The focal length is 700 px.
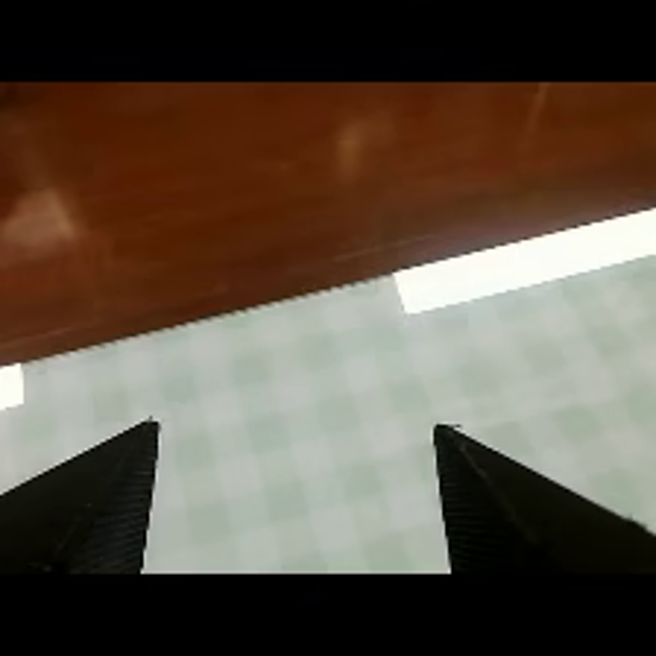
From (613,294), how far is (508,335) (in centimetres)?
14.0

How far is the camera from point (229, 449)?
2.359 ft

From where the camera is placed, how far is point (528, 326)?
790 mm

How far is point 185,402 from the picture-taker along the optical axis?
2.458 feet

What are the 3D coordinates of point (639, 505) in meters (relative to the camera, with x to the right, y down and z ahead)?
(0.321, 0.160, 0.676)

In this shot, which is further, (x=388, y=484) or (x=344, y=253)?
(x=344, y=253)

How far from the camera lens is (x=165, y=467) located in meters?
0.709

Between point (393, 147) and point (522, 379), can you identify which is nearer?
point (522, 379)

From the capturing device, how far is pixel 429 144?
0.959 metres

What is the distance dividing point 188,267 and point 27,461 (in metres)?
0.291

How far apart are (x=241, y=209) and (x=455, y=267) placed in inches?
11.06

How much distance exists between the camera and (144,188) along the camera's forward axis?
0.919 meters

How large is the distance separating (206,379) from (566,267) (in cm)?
44.3

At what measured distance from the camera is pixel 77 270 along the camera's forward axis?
0.861m

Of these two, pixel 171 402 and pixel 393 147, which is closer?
pixel 171 402

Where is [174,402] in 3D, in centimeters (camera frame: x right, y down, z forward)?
(-14.0, 6.8, 75.0)

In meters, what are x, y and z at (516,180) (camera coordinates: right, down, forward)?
(0.276, -0.209, 0.920)

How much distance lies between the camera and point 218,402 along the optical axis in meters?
0.748

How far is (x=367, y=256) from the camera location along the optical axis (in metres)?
0.858

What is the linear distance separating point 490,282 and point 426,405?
0.184 meters

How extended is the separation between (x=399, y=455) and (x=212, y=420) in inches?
7.76
